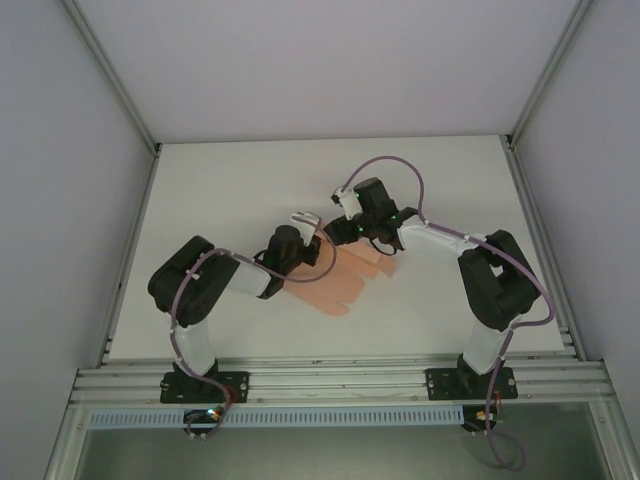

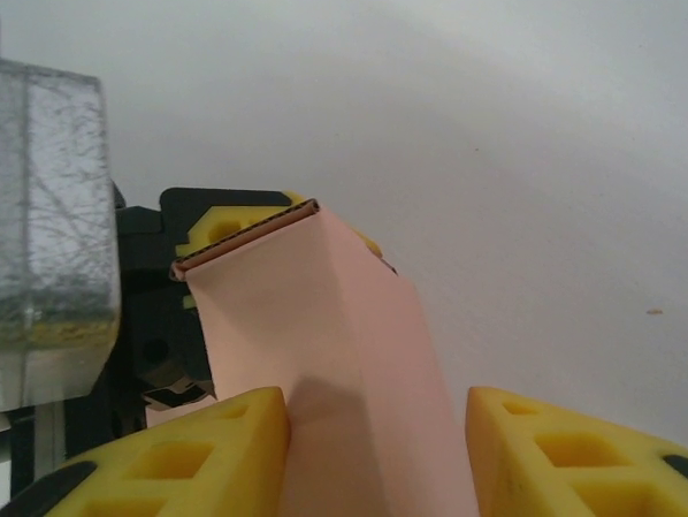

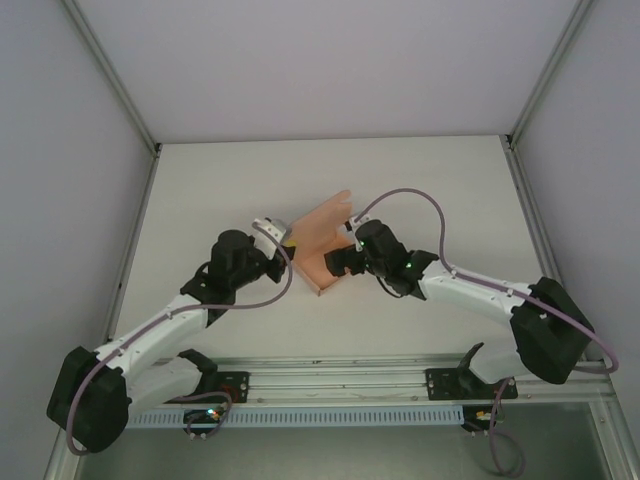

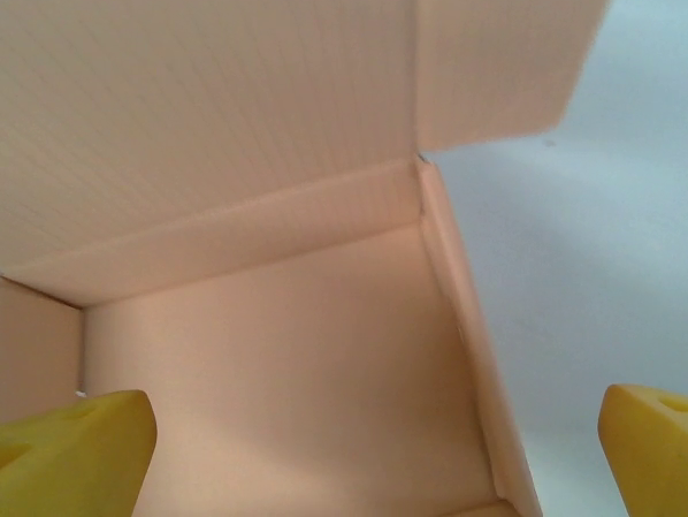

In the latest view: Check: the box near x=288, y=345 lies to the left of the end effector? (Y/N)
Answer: Y
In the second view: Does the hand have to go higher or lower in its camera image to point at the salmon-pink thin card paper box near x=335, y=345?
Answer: up
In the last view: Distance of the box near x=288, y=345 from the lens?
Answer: approximately 21.2 cm
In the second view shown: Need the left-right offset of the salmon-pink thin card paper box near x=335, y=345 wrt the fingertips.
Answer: 0.8 cm left
